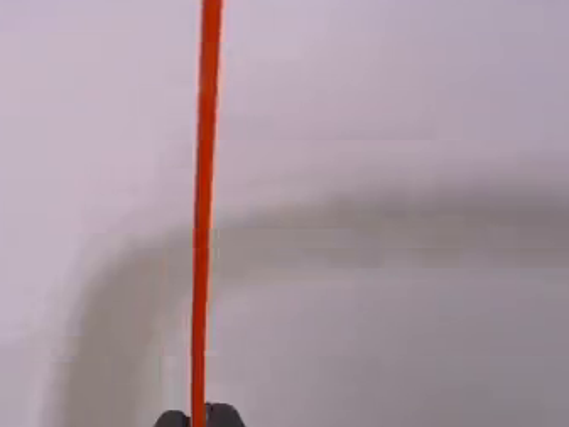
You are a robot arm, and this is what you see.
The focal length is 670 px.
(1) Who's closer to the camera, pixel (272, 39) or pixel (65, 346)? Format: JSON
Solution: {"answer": "pixel (65, 346)"}
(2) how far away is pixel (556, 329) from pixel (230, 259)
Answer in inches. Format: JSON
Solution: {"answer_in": 3.8}
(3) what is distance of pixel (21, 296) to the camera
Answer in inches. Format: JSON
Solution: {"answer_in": 9.3}
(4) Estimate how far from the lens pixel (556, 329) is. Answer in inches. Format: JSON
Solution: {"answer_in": 7.8}
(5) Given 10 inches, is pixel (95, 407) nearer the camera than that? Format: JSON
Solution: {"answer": true}
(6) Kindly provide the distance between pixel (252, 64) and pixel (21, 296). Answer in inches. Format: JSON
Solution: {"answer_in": 4.8}
